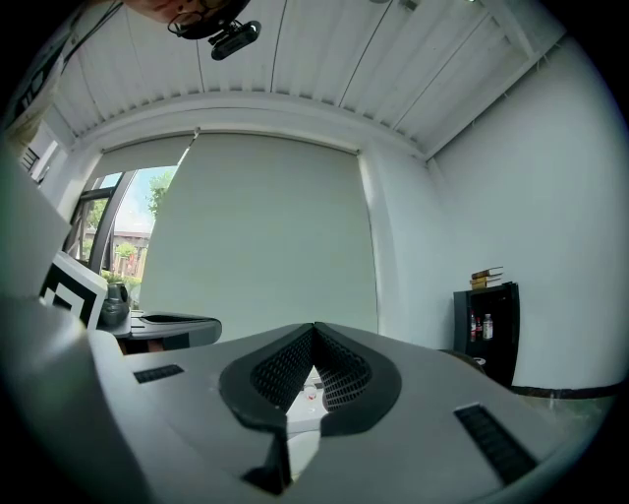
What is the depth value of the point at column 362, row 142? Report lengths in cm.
Maybe 136.0 cm.
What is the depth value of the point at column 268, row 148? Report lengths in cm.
Maybe 119.5 cm.
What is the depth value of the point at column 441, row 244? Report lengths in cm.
Maybe 117.0 cm.
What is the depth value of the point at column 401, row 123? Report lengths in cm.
Maybe 129.3 cm.
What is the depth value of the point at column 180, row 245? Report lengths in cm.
Maybe 83.0 cm.
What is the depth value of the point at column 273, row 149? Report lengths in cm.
Maybe 120.2 cm.
